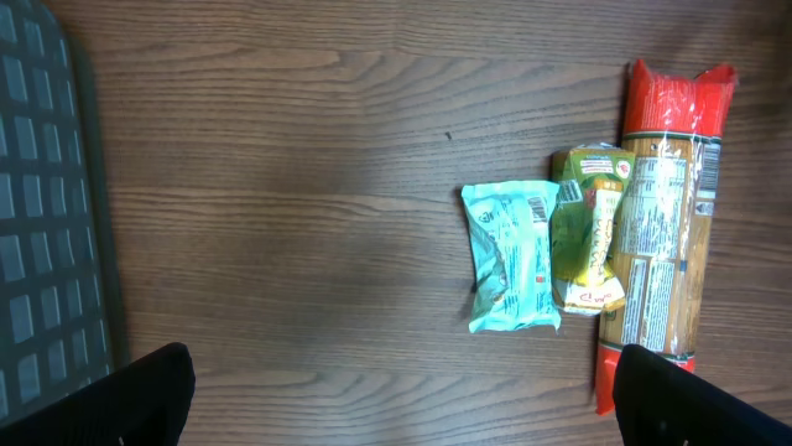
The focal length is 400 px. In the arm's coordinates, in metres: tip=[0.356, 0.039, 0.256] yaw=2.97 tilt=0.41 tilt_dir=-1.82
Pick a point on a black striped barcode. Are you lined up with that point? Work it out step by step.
Black striped barcode: pixel (710, 165)
Going straight down, the gripper lands at: (386, 247)
Error right in the image: about 0.263 m
Error up in the image: about 0.074 m
Image right, in the arm's axes = (cos(yaw), sin(yaw)) = (cos(2.97), sin(2.97)) = (-0.985, 0.171)
Image up, in the arm's axes = (-sin(yaw), cos(yaw)) = (-0.171, -0.985)
Move = error right * image right + error up * image up = 0.263 * (-0.985, 0.171) + 0.074 * (-0.171, -0.985) = (-0.272, -0.028) m
Goal = tip + move = (0.356, 0.039) + (-0.272, -0.028) = (0.084, 0.011) m
Distance to move = sqrt((-0.272)^2 + (-0.028)^2) = 0.273 m
Lined up (within 0.02 m)? 0.273 >= 0.02, so no
